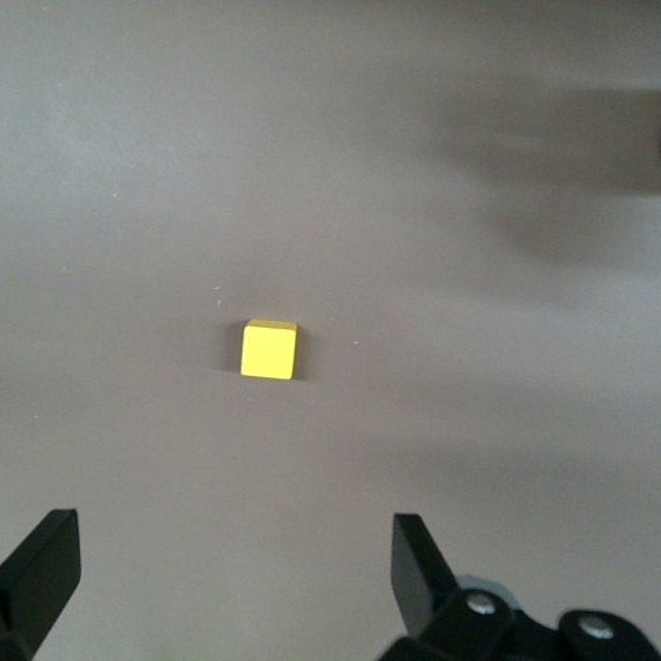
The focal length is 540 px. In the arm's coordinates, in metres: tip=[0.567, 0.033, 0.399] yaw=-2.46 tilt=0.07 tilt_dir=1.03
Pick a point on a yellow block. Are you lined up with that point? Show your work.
Yellow block: pixel (267, 340)
Spot straight below the gripper: (287, 341)
Error right in the image ≈ -0.019 m
Error up in the image ≈ 0.002 m
Image right, in the arm's axes = (cos(yaw), sin(yaw)) = (cos(-2.46), sin(-2.46)) = (-0.777, -0.630)
Image up, in the arm's axes = (-sin(yaw), cos(yaw)) = (0.630, -0.777)
Move = error right × image right + error up × image up = -0.019 × (-0.777, -0.630) + 0.002 × (0.630, -0.777) = (0.016, 0.010) m
New position = tip + move = (0.567, 0.033) + (0.016, 0.010) = (0.583, 0.043) m
Length of the move = √(0.016² + 0.010²) = 0.019 m
Lined up (within 0.02 m)? 0.019 < 0.02, so yes
